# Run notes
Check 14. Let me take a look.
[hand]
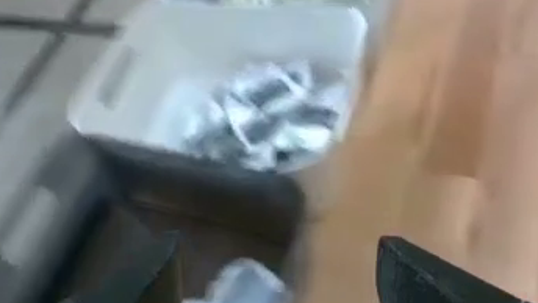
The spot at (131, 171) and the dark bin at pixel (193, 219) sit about 5.9cm from each other.
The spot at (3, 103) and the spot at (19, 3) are 63.6cm apart.
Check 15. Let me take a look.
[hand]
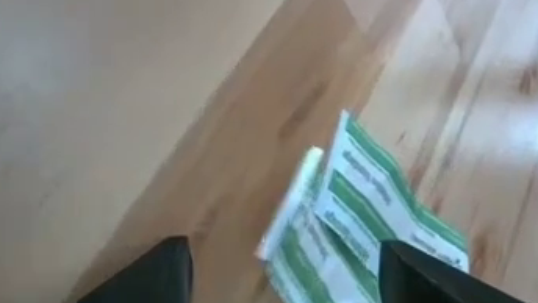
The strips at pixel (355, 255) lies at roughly 14.5cm from the camera.
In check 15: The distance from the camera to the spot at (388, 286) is 9.9cm.
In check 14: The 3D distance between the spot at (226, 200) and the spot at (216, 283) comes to 5.9cm.
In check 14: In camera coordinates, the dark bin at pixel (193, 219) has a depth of 38.6cm.
